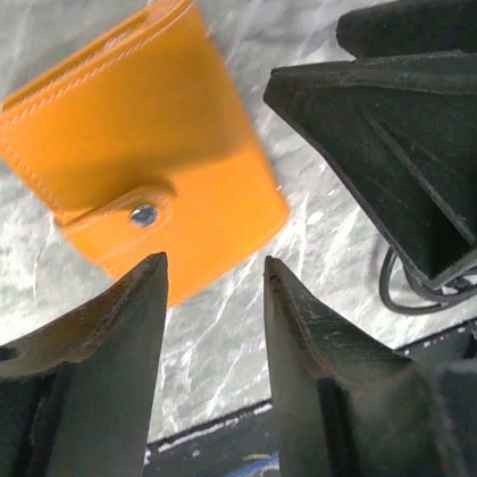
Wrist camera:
width across the orange leather card holder at (124, 135): 7 centimetres.
camera depth of the orange leather card holder at (124, 135): 16 centimetres.
